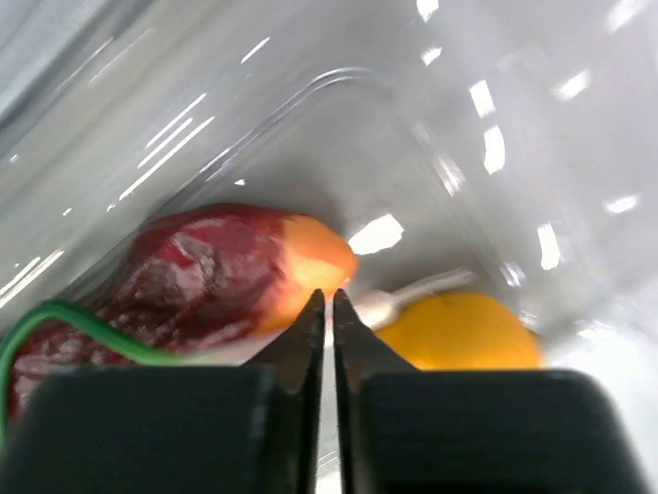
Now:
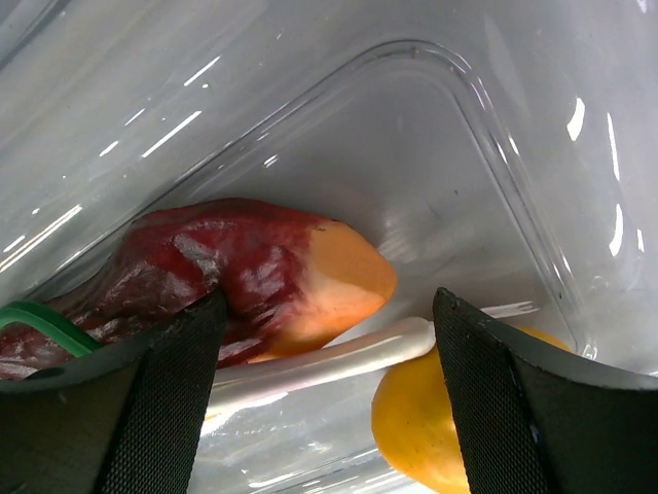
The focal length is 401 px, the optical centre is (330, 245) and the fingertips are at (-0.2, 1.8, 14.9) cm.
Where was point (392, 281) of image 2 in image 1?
[353, 259]
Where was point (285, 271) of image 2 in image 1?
[267, 256]
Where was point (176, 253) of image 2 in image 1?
[178, 250]
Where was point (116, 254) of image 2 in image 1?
[128, 254]
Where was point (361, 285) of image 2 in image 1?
[329, 263]
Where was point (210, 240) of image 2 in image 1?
[205, 237]
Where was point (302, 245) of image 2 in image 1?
[280, 235]
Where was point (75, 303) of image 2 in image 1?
[95, 300]
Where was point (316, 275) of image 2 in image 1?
[293, 258]
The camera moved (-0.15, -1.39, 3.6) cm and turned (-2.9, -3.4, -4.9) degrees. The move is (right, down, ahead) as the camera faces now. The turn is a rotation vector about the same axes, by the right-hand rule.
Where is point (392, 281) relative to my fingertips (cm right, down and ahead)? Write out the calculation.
In image 1: (353, 259)
Lens distortion: small
Corrected for the turn = (353, 259) rotated by (2.9, 3.4, 4.9) degrees = (377, 242)
Parallax in y = 242 − 281 = -39 px
Pixels from centre = 242 − 245 = -3 px
Depth = (focal length × move down − pixels from centre × move ahead) ÷ parallax = (401 × (-1.39) − (-3) × 3.6) ÷ (-39) = (-557.39 − (-10.8)) ÷ (-39) = -546.59 ÷ (-39) = 14.0 cm
Right of the camera = (x − centre x) × depth ÷ focal length = (392 − 330) × 14.0 ÷ 401 = 2.2 cm
Down from the camera = (y − centre y) × depth ÷ focal length = (281 − 245) × 14.0 ÷ 401 = 1.3 cm
Offset = (right, down, depth) − fingertips = (2.2, 1.3, 14.0) − (-0.2, 1.8, 14.9) = (2.4, -0.5, -0.9) cm
Between the fingers? maybe
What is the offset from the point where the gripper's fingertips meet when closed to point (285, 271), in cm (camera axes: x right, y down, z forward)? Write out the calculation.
In image 1: (267, 256)
Lens distortion: small
Corrected for the turn = (267, 256) rotated by (2.9, 3.4, 4.9) degrees = (291, 231)
Parallax in y = 231 − 271 = -40 px
Pixels from centre = 231 − 245 = -14 px
Depth = (focal length × move down − pixels from centre × move ahead) ÷ parallax = (401 × (-1.39) − (-14) × 3.6) ÷ (-40) = (-557.39 − (-50.4)) ÷ (-40) = -506.99 ÷ (-40) = 12.7 cm
Right of the camera = (x − centre x) × depth ÷ focal length = (285 − 330) × 12.7 ÷ 401 = -1.4 cm
Down from the camera = (y − centre y) × depth ÷ focal length = (271 − 245) × 12.7 ÷ 401 = 0.8 cm
Offset = (right, down, depth) − fingertips = (-1.4, 0.8, 12.7) − (-0.2, 1.8, 14.9) = (-1.2, -1.0, -2.2) cm
Between the fingers? no
